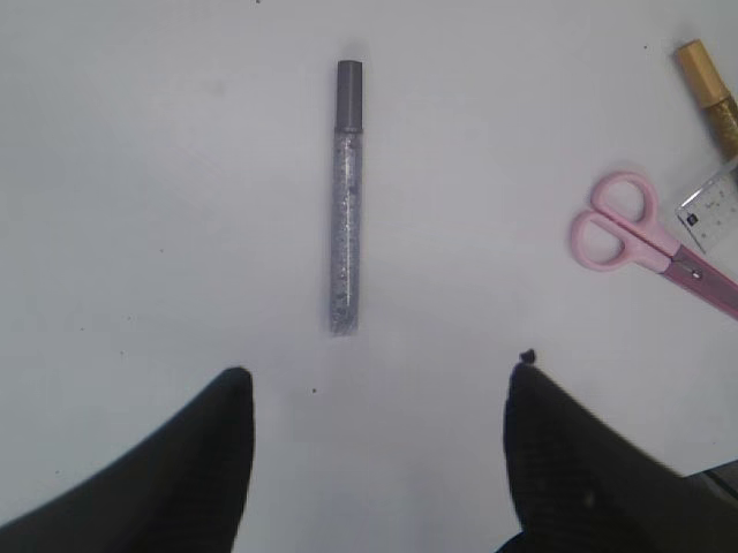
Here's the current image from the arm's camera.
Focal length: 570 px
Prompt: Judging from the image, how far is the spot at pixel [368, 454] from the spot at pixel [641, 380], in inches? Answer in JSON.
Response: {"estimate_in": 5.9}

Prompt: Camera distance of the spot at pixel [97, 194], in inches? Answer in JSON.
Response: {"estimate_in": 10.2}

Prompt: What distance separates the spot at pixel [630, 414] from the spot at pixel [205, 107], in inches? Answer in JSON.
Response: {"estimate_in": 10.5}

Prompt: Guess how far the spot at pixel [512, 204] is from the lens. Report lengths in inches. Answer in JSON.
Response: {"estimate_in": 11.2}

